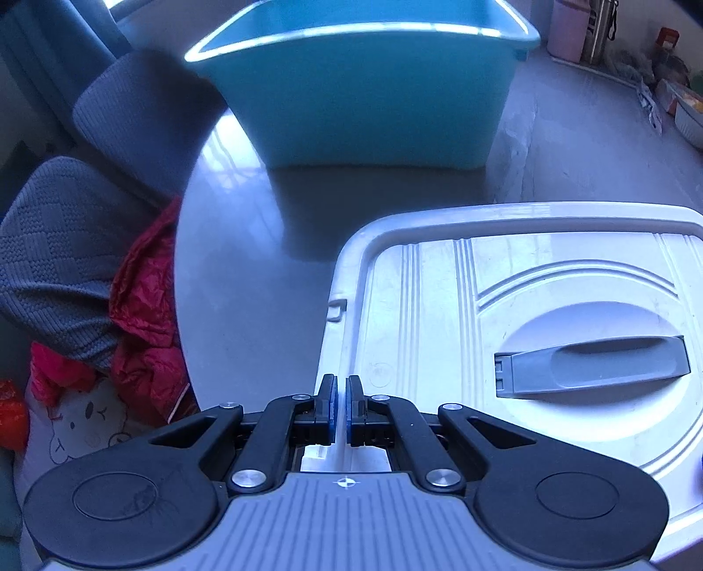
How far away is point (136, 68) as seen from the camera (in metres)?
0.584

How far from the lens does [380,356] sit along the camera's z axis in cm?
16.7

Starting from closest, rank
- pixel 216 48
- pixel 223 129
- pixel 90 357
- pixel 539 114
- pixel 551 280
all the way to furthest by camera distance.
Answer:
1. pixel 551 280
2. pixel 216 48
3. pixel 539 114
4. pixel 223 129
5. pixel 90 357

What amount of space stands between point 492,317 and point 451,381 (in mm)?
43

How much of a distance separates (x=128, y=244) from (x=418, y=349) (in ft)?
2.493

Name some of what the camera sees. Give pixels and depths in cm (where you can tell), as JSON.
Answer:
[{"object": "white plastic lid", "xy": [440, 299], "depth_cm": 17.7}, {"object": "grey handle", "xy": [589, 365]}, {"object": "grey tabletop", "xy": [246, 281], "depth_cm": 31.0}, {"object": "turquoise bin", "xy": [374, 101], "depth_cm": 25.4}, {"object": "red jacket", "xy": [145, 316], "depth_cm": 61.1}, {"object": "white plush toy", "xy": [84, 431], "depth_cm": 63.3}]

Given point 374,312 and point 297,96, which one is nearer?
point 374,312

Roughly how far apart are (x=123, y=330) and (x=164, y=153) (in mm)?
450

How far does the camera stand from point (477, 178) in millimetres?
323

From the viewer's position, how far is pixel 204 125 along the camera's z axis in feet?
2.603

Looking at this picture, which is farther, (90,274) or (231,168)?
(90,274)

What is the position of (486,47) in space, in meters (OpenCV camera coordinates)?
(0.102, -0.188, 0.176)

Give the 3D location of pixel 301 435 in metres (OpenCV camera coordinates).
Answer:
(-0.015, 0.042, 0.095)

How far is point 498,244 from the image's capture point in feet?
0.598

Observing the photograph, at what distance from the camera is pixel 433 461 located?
6.6 cm

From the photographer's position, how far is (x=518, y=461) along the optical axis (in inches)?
2.42

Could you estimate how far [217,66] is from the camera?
0.729 feet

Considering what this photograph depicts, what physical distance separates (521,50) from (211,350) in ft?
1.221
